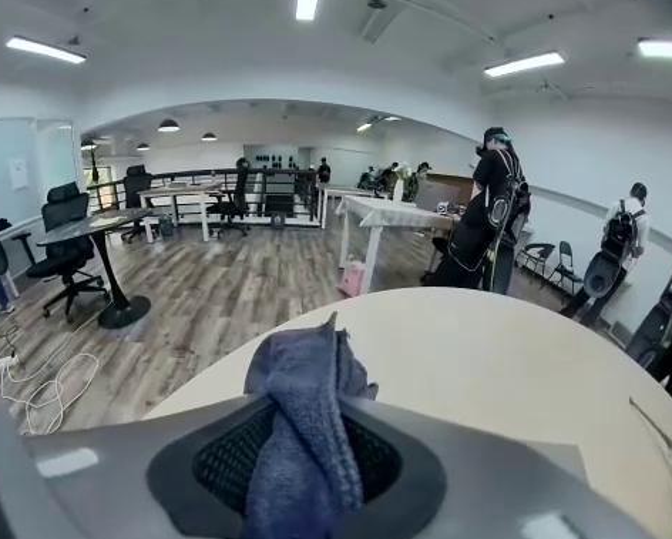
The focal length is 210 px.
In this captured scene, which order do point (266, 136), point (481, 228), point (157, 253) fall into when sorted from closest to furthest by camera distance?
point (481, 228) < point (157, 253) < point (266, 136)

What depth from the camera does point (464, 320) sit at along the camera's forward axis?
0.339m

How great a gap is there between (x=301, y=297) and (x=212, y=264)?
1.111 metres

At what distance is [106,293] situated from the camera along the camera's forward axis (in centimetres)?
119.3

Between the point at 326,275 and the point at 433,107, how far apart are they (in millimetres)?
3781

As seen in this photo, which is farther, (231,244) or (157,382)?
(231,244)

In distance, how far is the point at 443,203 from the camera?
5.109 feet

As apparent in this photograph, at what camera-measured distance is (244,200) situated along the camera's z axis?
2855 millimetres

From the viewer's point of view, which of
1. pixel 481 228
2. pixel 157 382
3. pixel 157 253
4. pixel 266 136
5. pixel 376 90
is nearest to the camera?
pixel 157 382

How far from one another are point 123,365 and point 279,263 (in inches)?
68.67

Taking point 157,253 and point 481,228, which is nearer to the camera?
point 481,228

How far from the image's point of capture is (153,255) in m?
2.057

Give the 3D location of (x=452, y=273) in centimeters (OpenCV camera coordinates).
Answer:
(82.8, 1.7, 147.5)

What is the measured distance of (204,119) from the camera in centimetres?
396.1

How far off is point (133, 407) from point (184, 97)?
4.131 meters

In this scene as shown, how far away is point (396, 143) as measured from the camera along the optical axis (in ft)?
16.706

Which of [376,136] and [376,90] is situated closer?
[376,90]

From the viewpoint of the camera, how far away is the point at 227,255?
2.291m

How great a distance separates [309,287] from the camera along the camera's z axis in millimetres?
1919

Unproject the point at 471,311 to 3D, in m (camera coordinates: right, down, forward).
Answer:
(0.252, 0.073, 0.367)

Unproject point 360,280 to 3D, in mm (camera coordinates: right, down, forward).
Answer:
(200, 84, 1721)

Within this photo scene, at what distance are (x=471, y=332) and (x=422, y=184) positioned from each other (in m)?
1.679

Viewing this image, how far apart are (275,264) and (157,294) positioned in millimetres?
1213
